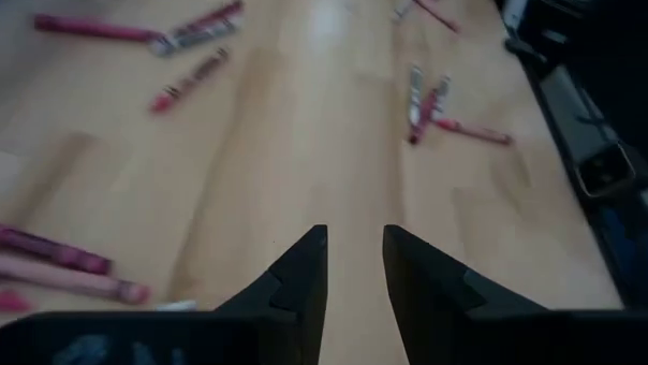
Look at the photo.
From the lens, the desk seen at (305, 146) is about 259mm away.
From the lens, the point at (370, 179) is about 262mm away.
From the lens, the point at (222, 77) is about 270mm away.
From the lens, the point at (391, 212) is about 252mm away.
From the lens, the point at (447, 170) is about 297mm away.
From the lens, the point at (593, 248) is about 304mm away.
